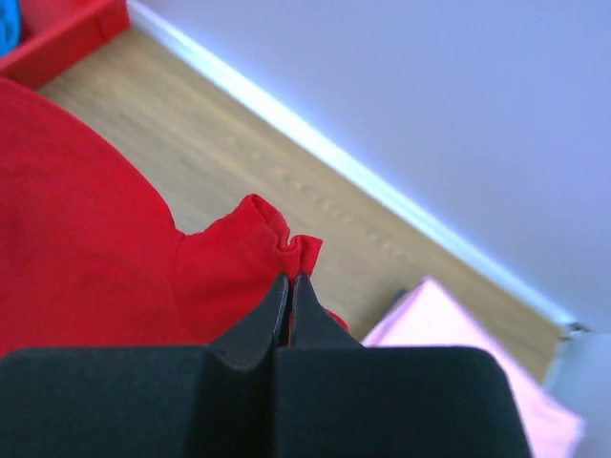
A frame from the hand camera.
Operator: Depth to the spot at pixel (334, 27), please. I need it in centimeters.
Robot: I'd estimate 43.9 centimeters.
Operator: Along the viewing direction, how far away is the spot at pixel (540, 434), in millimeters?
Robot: About 421 millimeters from the camera.
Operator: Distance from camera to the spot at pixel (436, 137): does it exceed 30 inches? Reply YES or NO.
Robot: NO
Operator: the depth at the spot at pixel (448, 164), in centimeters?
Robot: 50.3 centimeters from the camera.
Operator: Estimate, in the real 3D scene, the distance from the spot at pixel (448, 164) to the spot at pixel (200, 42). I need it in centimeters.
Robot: Approximately 44.4 centimeters.
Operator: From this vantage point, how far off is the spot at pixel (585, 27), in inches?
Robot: Depth: 11.7 inches.
